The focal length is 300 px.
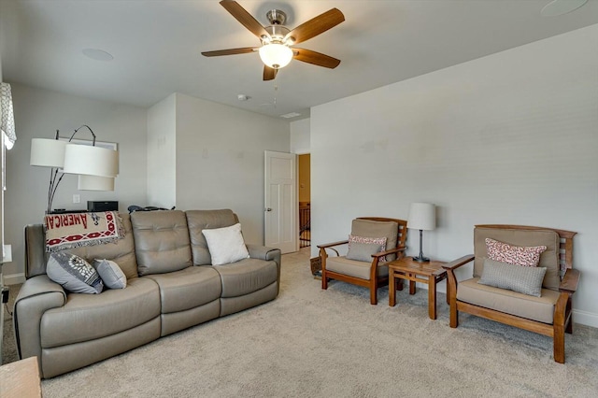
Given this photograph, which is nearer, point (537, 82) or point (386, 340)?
point (386, 340)

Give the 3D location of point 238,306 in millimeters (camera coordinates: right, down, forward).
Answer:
(-615, 1101, 3012)

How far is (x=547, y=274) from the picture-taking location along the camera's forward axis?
2730 millimetres

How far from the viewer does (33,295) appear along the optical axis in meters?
1.96

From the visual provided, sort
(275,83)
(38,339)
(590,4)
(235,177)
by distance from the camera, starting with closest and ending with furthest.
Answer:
(38,339), (590,4), (275,83), (235,177)

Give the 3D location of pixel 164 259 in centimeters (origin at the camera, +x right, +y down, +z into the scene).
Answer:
(-138, 62, 305)

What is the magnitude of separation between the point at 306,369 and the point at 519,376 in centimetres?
146

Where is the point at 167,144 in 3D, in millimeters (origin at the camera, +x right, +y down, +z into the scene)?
(-2096, -873, 4715)

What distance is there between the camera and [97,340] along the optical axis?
7.00 feet

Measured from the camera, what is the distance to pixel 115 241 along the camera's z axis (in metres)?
2.86

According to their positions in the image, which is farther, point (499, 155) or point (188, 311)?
point (499, 155)

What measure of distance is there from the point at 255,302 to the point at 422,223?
2.12 m

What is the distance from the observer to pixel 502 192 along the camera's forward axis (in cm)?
327

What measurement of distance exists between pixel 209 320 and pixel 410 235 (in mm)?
2750

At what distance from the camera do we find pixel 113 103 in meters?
4.93

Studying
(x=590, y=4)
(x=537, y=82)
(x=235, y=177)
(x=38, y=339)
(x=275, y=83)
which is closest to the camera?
(x=38, y=339)

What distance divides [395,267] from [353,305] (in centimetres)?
63

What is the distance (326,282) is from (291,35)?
2840 millimetres

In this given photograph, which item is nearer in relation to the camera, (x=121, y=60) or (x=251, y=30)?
(x=251, y=30)

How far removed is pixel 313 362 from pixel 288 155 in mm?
4492

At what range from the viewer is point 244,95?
4.62 meters

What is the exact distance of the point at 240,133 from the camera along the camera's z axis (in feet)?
17.6

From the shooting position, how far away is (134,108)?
5.15 meters
